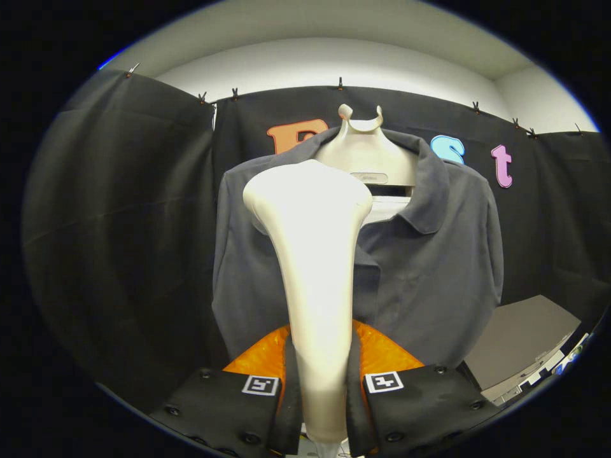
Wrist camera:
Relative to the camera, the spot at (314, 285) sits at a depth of 11.0 cm.
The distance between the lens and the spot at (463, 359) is 20.6 cm.
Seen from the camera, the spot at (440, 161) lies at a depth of 20.9 cm.
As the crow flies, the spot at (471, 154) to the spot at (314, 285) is 121.5 cm.
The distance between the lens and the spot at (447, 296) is 23.5 cm.
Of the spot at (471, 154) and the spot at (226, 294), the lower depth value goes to the spot at (226, 294).
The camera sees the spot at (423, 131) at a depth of 79.8 cm.
